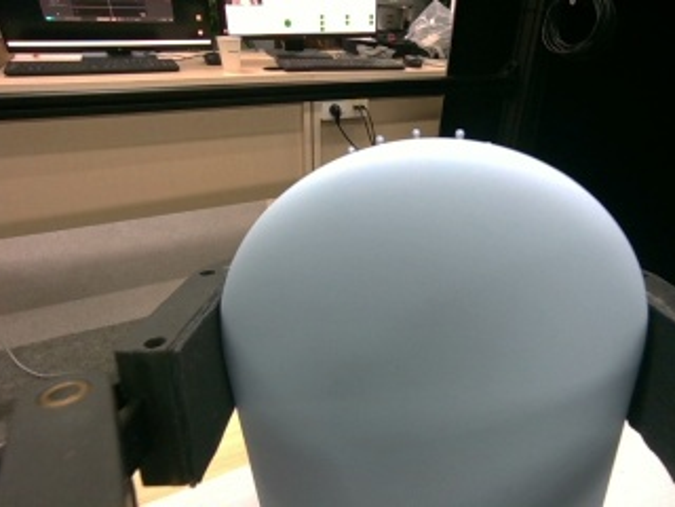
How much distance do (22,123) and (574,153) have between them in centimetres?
149.8

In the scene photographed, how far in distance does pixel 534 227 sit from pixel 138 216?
162.6cm

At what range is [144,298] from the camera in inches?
68.29

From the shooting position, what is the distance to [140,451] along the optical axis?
0.237ft

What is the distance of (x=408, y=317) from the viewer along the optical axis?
0.07 m

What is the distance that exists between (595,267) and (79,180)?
5.222 feet

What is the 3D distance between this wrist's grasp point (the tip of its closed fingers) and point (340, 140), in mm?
1624

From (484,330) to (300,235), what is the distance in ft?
0.11

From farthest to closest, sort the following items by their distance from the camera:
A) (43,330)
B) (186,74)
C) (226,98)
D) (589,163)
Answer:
1. (43,330)
2. (186,74)
3. (589,163)
4. (226,98)

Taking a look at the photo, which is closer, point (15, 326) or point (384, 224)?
point (384, 224)

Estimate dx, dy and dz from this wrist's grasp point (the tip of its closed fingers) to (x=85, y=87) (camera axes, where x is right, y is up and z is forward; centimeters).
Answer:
(-50.4, 32.8, 81.7)

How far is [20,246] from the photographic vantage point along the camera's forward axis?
206.5 cm

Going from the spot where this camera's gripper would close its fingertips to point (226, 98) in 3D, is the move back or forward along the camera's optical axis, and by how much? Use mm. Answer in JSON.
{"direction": "forward", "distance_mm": 874}

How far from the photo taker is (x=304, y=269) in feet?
0.24

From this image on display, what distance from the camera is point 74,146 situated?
138.5 centimetres

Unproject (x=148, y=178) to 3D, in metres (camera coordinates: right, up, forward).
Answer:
(-0.590, 0.237, 1.502)

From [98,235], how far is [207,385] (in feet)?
7.66

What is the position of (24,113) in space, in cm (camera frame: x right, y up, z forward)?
(-54.7, 24.7, 85.4)

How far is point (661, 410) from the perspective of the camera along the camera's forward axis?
0.241 feet

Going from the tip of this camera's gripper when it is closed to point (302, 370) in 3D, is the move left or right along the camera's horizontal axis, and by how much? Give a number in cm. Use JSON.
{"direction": "left", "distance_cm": 2.6}

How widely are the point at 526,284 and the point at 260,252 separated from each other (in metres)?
0.04

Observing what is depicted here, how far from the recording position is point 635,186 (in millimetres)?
1052

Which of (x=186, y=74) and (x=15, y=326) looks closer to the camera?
(x=186, y=74)

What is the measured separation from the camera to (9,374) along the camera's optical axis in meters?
1.41

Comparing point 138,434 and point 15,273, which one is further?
point 15,273

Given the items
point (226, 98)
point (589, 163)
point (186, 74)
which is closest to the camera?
point (226, 98)

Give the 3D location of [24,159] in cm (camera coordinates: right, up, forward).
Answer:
(-86.7, 26.2, 135.3)
